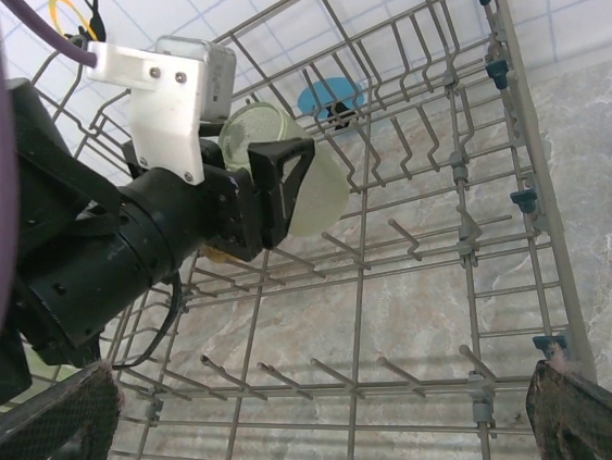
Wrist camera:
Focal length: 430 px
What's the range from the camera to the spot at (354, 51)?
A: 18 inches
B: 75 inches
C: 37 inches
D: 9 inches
A
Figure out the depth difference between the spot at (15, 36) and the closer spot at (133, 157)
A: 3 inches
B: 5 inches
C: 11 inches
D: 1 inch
C
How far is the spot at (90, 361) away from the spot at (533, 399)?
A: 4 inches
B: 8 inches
B
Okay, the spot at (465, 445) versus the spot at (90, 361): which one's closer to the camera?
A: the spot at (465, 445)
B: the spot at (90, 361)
B
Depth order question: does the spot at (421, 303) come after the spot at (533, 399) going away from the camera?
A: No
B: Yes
B
